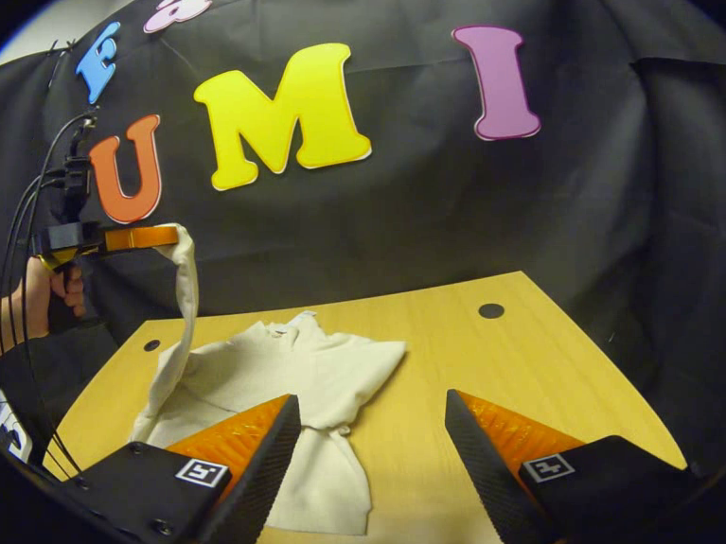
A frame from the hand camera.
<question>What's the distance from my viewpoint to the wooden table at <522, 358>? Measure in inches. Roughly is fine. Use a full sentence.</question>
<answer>The wooden table at <522, 358> lies at roughly 18 inches from the camera.</answer>
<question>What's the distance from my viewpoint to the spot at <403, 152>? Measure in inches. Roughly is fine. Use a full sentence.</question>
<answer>The spot at <403, 152> lies at roughly 23 inches from the camera.</answer>
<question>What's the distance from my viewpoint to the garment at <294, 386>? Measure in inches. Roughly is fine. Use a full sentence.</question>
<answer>The garment at <294, 386> lies at roughly 19 inches from the camera.</answer>
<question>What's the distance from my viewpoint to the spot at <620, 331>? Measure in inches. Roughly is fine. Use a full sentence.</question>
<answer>The spot at <620, 331> lies at roughly 26 inches from the camera.</answer>
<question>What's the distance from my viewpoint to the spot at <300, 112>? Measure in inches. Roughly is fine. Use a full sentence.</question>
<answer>The spot at <300, 112> lies at roughly 22 inches from the camera.</answer>
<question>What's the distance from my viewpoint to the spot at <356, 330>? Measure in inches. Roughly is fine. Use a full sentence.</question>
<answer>The spot at <356, 330> lies at roughly 25 inches from the camera.</answer>
